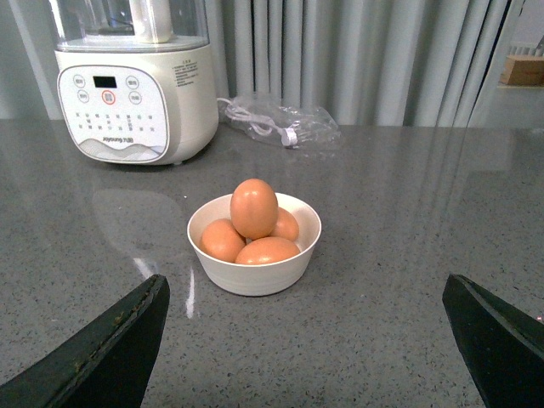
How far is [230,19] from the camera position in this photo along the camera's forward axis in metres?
0.641

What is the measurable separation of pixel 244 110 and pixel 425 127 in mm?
378

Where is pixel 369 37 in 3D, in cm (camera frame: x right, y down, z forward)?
(18.5, -32.7, 64.6)

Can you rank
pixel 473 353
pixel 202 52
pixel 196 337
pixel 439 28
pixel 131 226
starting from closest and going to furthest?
1. pixel 473 353
2. pixel 196 337
3. pixel 131 226
4. pixel 202 52
5. pixel 439 28

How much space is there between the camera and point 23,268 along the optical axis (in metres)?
0.322

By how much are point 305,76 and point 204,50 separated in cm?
24.7

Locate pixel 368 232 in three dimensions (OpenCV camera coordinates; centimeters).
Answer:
(10.6, 2.7, 37.4)

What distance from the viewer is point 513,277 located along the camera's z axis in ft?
1.020

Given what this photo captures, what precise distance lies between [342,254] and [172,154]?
0.290 metres

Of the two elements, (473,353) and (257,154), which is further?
(257,154)

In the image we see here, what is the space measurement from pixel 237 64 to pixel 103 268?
501 mm

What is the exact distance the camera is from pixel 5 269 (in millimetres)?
321

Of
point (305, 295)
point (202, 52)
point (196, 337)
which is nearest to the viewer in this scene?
point (196, 337)

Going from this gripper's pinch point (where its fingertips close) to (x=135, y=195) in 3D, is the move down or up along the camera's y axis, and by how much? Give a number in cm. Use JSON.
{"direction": "up", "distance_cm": 3.9}

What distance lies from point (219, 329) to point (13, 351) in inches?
5.88

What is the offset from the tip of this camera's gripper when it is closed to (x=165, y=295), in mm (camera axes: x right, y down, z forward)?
(-40, 4, 1)

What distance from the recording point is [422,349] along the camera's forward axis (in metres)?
0.245

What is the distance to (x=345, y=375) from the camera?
229 millimetres

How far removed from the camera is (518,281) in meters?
0.306

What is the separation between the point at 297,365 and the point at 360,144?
18.16 inches

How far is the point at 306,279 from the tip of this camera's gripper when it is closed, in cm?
21.5

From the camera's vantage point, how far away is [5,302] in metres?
0.285

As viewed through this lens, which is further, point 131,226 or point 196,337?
point 131,226

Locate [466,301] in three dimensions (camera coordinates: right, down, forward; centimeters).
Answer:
(5.2, 2.5, 9.0)

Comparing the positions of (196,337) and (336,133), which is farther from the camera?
(336,133)

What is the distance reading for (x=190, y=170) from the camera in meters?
0.513

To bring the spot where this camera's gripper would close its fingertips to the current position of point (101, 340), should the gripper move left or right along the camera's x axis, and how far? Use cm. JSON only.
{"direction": "left", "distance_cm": 4.4}
